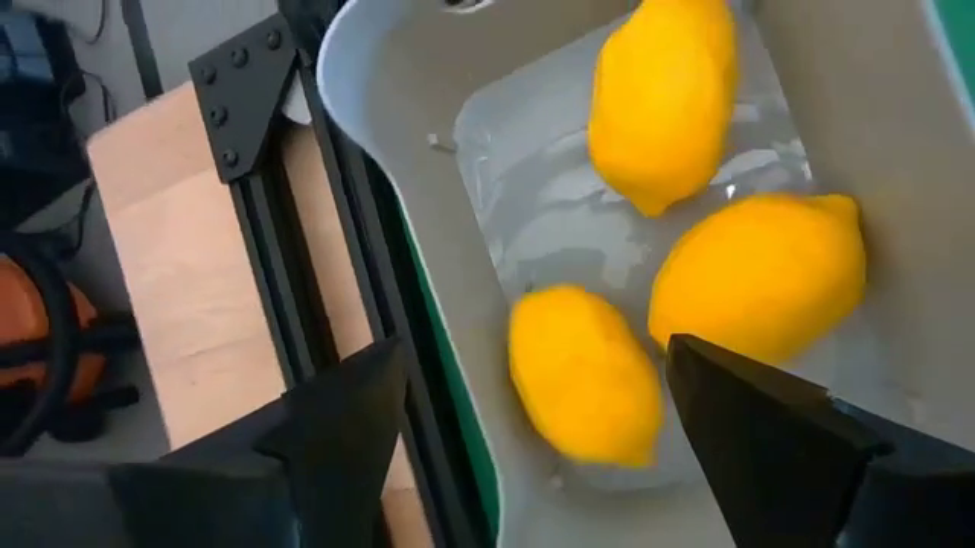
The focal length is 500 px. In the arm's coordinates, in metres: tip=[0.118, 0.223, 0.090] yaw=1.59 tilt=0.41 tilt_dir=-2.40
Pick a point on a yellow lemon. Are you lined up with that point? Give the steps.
Yellow lemon: at (584, 373)
Spot straight below the gripper: (570, 329)
Error right in the picture ≈ 0.005 m
Error up in the picture ≈ -0.014 m
Picture right, in the arm's axes = (cos(yaw), sin(yaw)) = (cos(1.59), sin(1.59)) = (-0.019, 1.000)
Picture up, in the arm's axes = (-sin(yaw), cos(yaw)) = (-1.000, -0.019)
Move = error right × picture right + error up × picture up = 0.005 × (-0.019, 1.000) + (-0.014) × (-1.000, -0.019) = (0.014, 0.005) m
New position = tip + move = (0.118, 0.223) + (0.014, 0.005) = (0.132, 0.228) m
Distance to move = √(0.014² + 0.005²) = 0.015 m
Lined up (within 0.02 m)? 0.015 < 0.02, so yes
